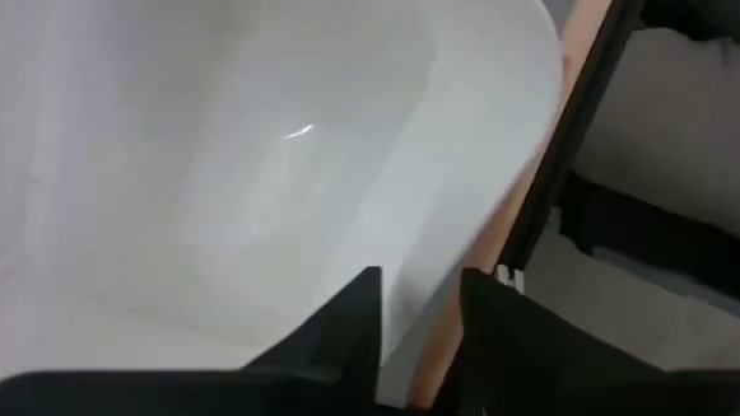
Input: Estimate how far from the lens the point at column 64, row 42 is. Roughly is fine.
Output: About 20 centimetres
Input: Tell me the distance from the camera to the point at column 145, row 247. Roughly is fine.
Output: About 23 centimetres
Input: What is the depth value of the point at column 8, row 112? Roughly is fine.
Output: About 20 centimetres
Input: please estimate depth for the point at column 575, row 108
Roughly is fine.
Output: About 26 centimetres
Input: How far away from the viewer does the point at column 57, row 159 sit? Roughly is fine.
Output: About 21 centimetres
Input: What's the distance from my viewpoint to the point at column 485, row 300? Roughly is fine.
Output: About 8 centimetres
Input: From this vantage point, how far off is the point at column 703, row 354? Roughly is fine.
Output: About 110 centimetres
